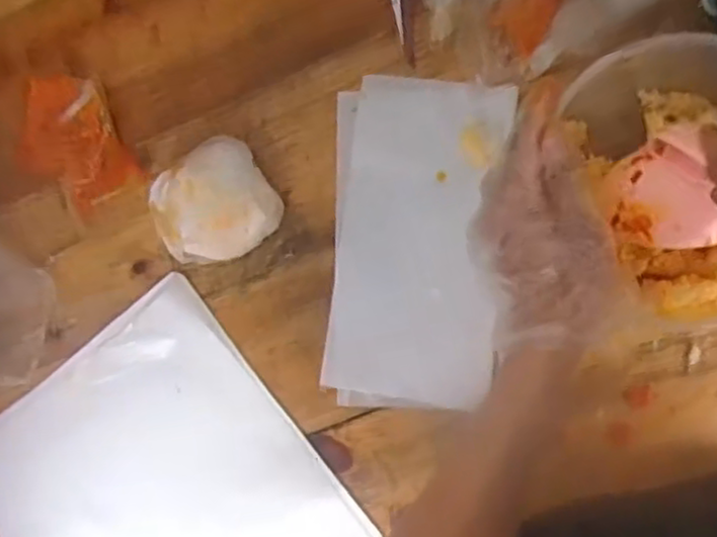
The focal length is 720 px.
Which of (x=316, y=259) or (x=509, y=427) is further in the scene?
(x=316, y=259)

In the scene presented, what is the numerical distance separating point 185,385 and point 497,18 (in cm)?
37.3

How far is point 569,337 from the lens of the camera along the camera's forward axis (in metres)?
0.41

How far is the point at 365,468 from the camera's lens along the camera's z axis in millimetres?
567

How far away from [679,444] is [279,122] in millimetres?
398

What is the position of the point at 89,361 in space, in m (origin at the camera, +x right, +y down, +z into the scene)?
(-0.214, 0.074, 0.575)

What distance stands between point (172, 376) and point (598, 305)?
1.095ft

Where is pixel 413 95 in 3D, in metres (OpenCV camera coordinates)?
(0.043, -0.134, 0.562)

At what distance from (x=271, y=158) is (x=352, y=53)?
109 mm

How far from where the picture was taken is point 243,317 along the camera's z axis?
579mm

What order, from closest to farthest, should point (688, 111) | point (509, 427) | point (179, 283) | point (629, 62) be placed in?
point (509, 427) < point (629, 62) < point (688, 111) < point (179, 283)

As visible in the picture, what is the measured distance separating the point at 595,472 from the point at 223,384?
0.30m

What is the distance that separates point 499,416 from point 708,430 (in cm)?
23.7

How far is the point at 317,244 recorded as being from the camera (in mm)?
579

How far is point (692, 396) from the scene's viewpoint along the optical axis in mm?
539

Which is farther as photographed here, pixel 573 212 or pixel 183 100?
pixel 183 100

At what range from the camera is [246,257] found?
0.58m

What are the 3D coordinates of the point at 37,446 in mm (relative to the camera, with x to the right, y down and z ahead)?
(-256, 142, 577)

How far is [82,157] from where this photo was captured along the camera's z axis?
0.59m

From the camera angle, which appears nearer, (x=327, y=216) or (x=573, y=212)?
(x=573, y=212)

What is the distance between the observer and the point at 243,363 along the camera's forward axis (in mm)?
577

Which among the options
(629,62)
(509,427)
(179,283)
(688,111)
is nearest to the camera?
(509,427)

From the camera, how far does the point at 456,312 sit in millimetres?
561
